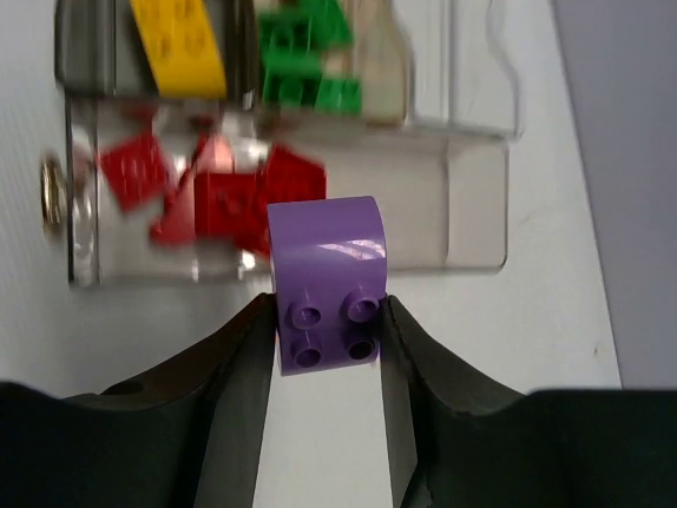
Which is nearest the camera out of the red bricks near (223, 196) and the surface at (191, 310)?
The red bricks near (223, 196)
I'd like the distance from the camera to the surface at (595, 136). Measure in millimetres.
Approx. 353 millimetres
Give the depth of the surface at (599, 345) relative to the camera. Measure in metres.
Approx. 0.381 metres
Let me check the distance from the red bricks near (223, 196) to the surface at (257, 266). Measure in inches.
Approx. 2.8 inches
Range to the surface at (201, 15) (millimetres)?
Approx. 221 millimetres
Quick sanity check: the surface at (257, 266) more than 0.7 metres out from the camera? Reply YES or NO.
NO
